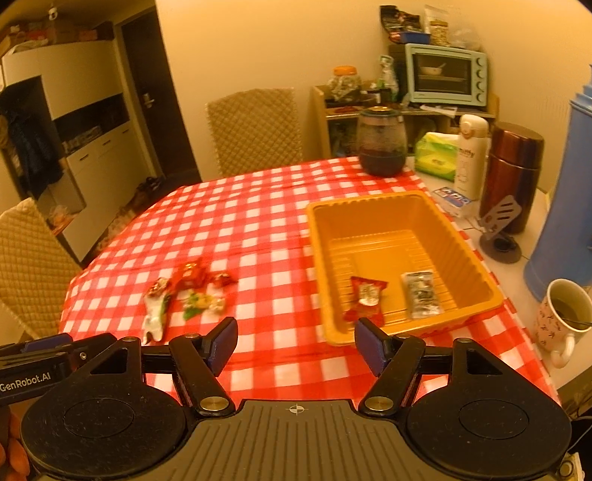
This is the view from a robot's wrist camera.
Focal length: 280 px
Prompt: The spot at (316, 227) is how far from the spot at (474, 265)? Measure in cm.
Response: 22.9 centimeters.

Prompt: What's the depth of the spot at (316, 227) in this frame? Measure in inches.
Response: 16.2 inches.

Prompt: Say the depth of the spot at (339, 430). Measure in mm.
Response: 47 millimeters.

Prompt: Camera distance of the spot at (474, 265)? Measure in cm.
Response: 30.2 centimeters.

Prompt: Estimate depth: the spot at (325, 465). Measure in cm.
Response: 3.8 centimeters.

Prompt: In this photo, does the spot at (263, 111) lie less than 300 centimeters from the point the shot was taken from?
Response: Yes.

